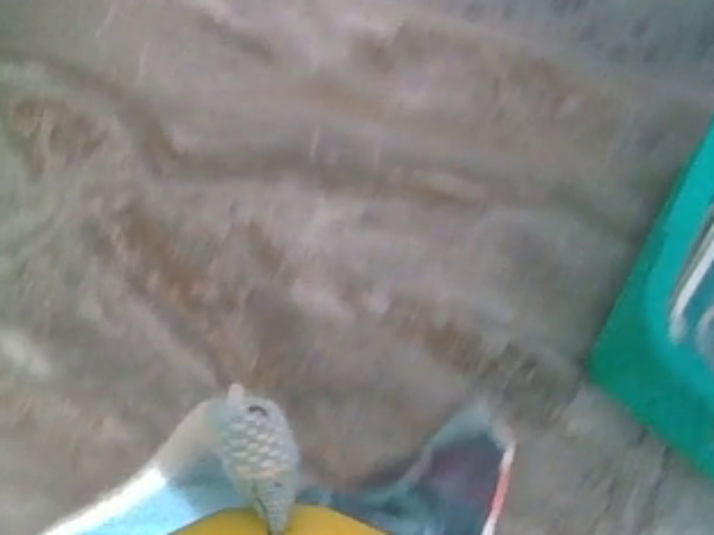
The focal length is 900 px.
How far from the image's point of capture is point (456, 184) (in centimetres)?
54.5

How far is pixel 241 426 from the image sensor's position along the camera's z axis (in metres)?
0.092

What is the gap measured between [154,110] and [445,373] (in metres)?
0.214

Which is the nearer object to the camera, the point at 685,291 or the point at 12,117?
the point at 12,117

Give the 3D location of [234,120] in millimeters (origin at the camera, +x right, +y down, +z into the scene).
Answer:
(-70, -83, 500)

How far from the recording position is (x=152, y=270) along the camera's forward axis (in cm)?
45.1

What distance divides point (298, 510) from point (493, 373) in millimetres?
429

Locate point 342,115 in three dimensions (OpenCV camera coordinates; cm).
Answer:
(-1.0, -9.0, 53.0)

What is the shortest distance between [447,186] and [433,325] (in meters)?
0.089

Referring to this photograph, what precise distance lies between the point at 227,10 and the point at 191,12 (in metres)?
0.023

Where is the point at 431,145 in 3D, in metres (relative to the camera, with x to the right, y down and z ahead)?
(0.044, -0.074, 0.548)

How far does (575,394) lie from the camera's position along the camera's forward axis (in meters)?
0.526

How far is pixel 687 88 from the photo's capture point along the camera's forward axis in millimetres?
654

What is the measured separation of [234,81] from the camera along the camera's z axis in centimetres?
50.9

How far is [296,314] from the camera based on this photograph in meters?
0.475

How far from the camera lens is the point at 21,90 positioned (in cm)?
45.5

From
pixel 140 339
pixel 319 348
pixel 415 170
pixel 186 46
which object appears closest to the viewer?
pixel 140 339

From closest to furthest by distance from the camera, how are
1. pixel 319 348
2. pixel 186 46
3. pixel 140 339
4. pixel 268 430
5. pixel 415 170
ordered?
1. pixel 268 430
2. pixel 140 339
3. pixel 319 348
4. pixel 186 46
5. pixel 415 170

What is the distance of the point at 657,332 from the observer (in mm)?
425

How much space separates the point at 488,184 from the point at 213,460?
0.471 metres

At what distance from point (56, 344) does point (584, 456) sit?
292 mm

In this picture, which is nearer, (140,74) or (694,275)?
(140,74)

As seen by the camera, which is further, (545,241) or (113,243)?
(545,241)
